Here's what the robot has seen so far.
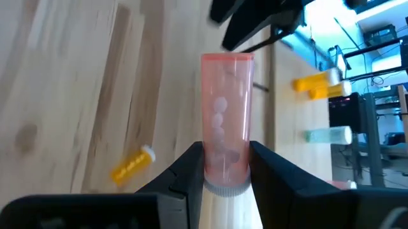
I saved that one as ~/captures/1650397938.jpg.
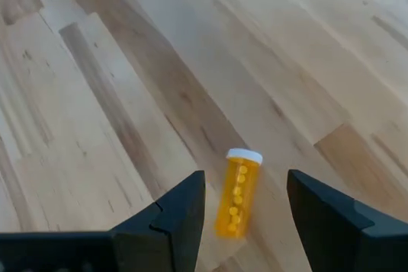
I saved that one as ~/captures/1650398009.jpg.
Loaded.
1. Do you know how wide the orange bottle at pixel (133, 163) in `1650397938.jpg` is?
2.8cm
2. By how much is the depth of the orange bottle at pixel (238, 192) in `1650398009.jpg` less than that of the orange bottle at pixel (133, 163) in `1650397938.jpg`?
11.4cm
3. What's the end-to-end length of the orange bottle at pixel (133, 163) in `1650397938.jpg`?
6.8cm
